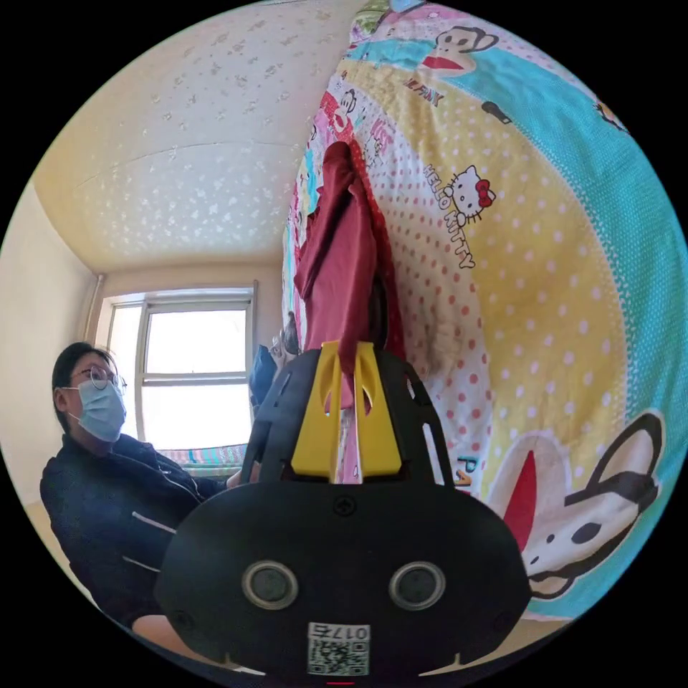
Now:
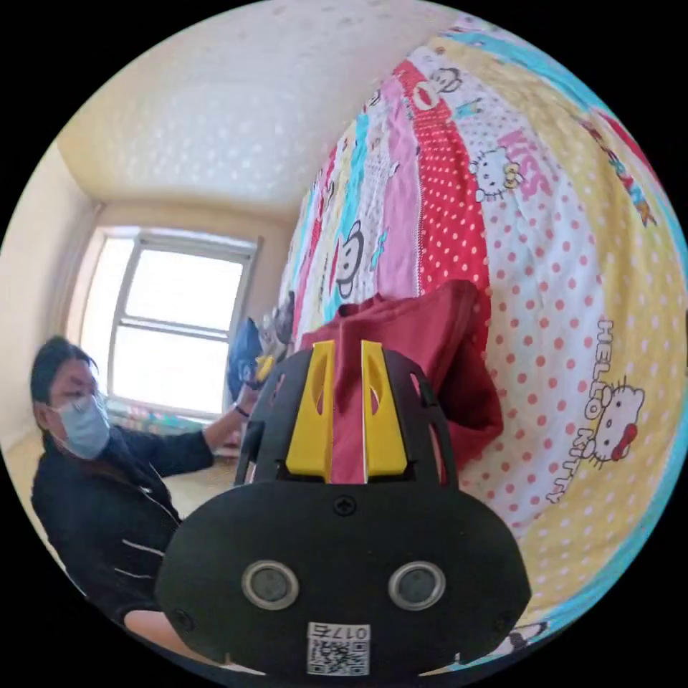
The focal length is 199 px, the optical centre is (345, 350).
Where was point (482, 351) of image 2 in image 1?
[388, 238]
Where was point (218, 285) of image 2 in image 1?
[227, 332]
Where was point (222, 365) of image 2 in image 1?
[245, 404]
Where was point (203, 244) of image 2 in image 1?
[206, 298]
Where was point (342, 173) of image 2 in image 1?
[304, 202]
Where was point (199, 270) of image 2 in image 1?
[207, 322]
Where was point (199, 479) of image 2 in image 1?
hidden
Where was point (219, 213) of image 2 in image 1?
[213, 268]
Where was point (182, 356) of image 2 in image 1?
[205, 403]
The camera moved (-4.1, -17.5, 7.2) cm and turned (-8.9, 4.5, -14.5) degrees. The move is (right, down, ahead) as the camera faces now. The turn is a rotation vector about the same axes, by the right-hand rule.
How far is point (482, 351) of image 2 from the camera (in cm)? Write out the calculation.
In image 1: (388, 238)
Lens distortion: too large to triangulate
Depth: about 15.7 cm
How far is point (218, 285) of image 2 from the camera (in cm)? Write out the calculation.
In image 1: (227, 332)
Lens distortion: too large to triangulate
Depth: about 171.7 cm
